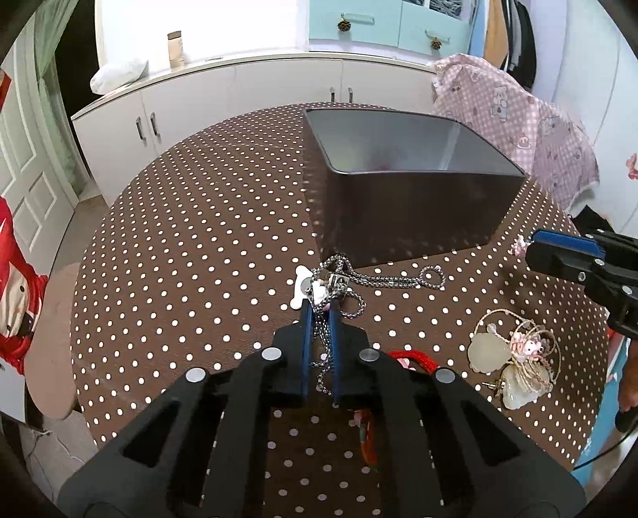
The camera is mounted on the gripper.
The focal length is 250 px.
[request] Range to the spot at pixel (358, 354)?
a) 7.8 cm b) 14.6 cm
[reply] a
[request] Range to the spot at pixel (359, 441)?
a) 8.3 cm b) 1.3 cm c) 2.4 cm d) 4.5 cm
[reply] a
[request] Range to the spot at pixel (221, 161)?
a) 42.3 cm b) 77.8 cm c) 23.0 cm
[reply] c
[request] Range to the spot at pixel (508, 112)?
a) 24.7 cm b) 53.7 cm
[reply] b
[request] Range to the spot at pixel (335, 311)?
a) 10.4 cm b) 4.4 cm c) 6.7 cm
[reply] a
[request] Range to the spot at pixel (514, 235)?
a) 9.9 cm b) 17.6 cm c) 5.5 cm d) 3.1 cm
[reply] b
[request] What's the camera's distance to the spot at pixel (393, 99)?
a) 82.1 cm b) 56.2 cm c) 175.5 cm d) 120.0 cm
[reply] a
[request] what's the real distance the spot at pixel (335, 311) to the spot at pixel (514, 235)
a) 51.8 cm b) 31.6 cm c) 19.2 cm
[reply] c
